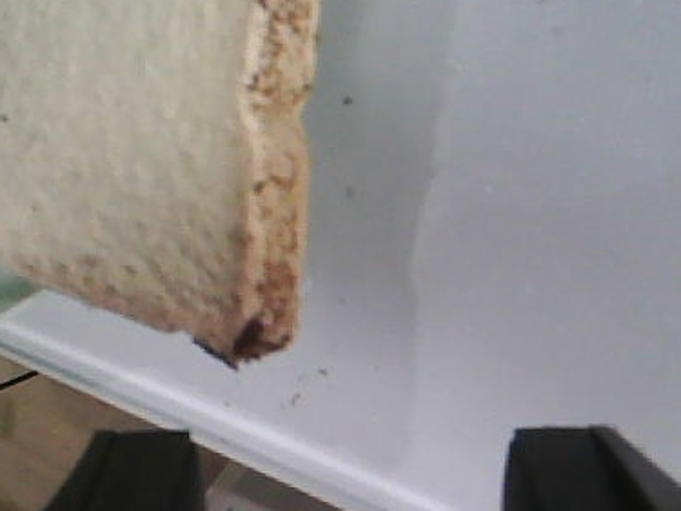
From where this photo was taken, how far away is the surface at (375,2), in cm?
17.1 cm
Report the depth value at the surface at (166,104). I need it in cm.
14.6 cm
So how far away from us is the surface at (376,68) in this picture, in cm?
17.2 cm
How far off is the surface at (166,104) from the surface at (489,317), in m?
0.070 m
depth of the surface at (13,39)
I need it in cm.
16.3 cm
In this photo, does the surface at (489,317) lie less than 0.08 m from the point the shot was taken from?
no
